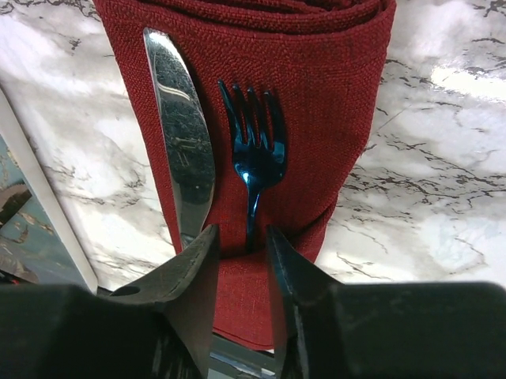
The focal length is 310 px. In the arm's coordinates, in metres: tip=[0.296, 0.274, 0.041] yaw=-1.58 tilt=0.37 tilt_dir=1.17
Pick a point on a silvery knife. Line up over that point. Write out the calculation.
Silvery knife: pixel (188, 149)
Spot straight below the gripper: (245, 225)
Offset right in the image ≈ -0.022 m
Offset up in the image ≈ 0.042 m
Image right, in the arm's axes = (cos(yaw), sin(yaw)) = (cos(-1.58), sin(-1.58)) = (-0.009, -1.000)
Image up, in the arm's axes = (-sin(yaw), cos(yaw)) = (1.000, -0.009)
Move = offset right × image right + offset up × image up = -0.022 × (-0.009, -1.000) + 0.042 × (1.000, -0.009) = (0.042, 0.022) m
Target = tip + move = (0.296, 0.274) + (0.042, 0.022) = (0.338, 0.296) m
Length of the move = √(0.042² + 0.022²) = 0.047 m
Lined up before moving (within 0.02 m)? 0.047 ≥ 0.02, so no
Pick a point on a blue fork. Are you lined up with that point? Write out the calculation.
Blue fork: pixel (258, 158)
Spot straight below the gripper: (245, 225)
Offset right in the image ≈ 0.008 m
Offset up in the image ≈ 0.044 m
Image right, in the arm's axes = (cos(yaw), sin(yaw)) = (cos(-1.58), sin(-1.58)) = (-0.009, -1.000)
Image up, in the arm's axes = (-sin(yaw), cos(yaw)) = (1.000, -0.009)
Move = offset right × image right + offset up × image up = 0.008 × (-0.009, -1.000) + 0.044 × (1.000, -0.009) = (0.044, -0.008) m
Target = tip + move = (0.296, 0.274) + (0.044, -0.008) = (0.340, 0.266) m
Length of the move = √(0.044² + (-0.008)²) = 0.045 m
Lined up (within 0.02 m)? 0.045 ≥ 0.02, so no
